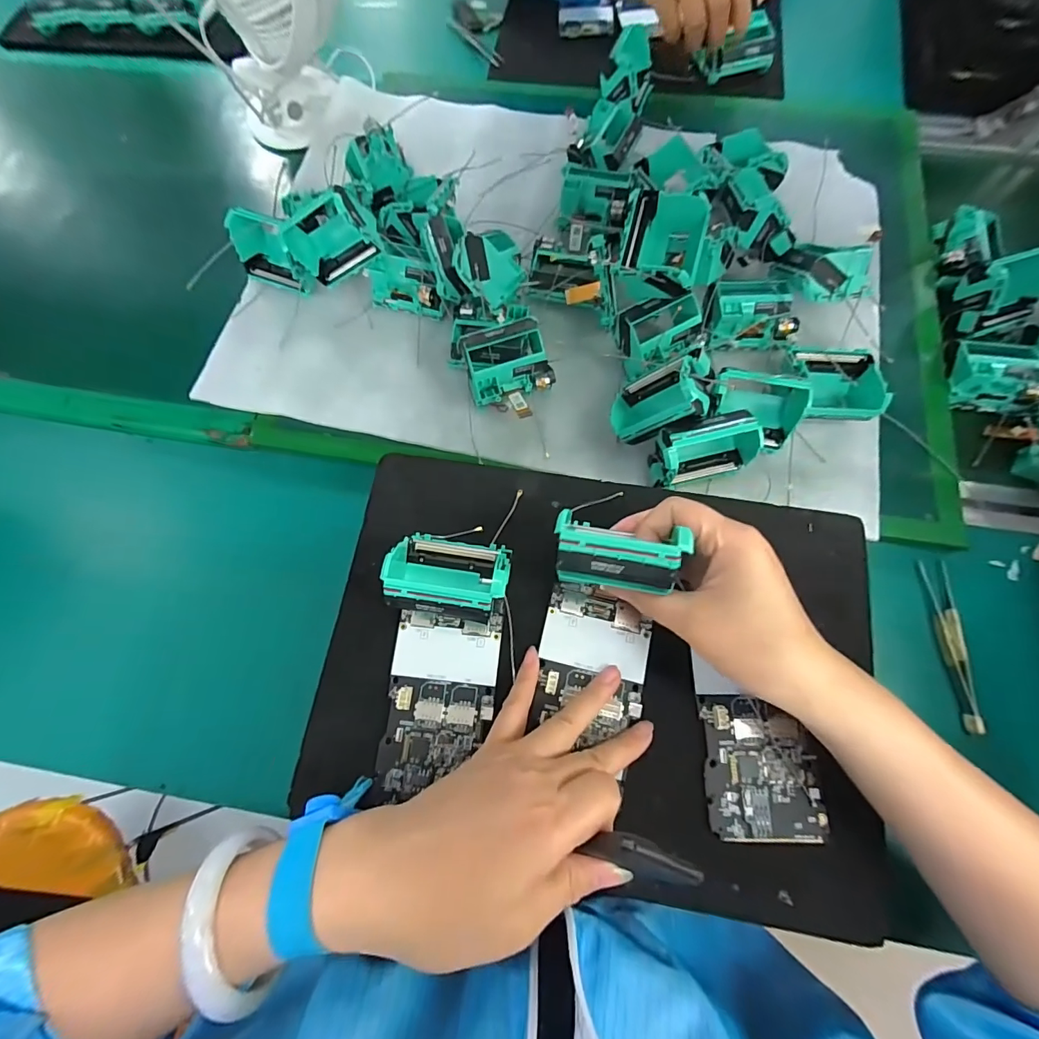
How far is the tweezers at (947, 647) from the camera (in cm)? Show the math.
Edges: (924, 562), (970, 735)
Actual size across the line of sight: about 13.8 cm
Size in pixels = sqrt((970 - 924)^2 + (735 - 562)^2) = 179 px
Focal length: about 460 px
Distance = focal length * actual size / size in pixels = 460 * 13.8 / 179 = 35.5 cm
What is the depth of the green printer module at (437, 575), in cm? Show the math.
Edges: (382, 562), (508, 582)
Actual size across the line of sight: about 7.9 cm
Size in pixels = sqrt((508 - 382)^2 + (582 - 562)^2) = 128 px
Distance = focal length * actual size / size in pixels = 460 * 7.9 / 128 = 28.4 cm
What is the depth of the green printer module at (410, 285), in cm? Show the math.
Edges: (368, 266), (442, 316)
Actual size across the line of sight: about 8.2 cm
Size in pixels = sqrt((442 - 368)^2 + (316 - 266)^2) = 89 px
Distance = focal length * actual size / size in pixels = 460 * 8.2 / 89 = 42.4 cm
